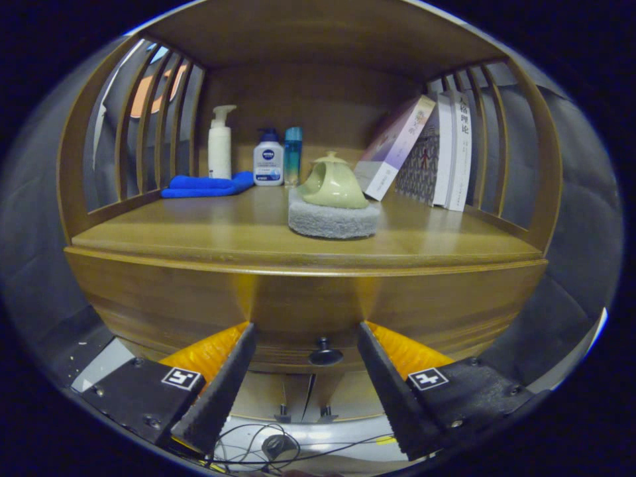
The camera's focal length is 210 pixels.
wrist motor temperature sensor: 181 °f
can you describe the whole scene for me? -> a wooden cabinet with slatted sides holds a few bottles, a folded blue cloth and some books leaning on the right. in the middle, a pale green ceramic piece shaped like a teapot sits on a fuzzy grey pad. two black and orange gripper fingers reach in from below, and there are some loose cables at the bottom.
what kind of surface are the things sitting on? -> they're on a wooden shelf in a cabinet with slatted sides.
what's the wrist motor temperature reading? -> 181 °f
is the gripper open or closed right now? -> it's open
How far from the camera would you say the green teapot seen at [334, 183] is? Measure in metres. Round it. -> approximately 0.15 m
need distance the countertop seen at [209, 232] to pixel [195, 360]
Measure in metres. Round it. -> approximately 0.11 m
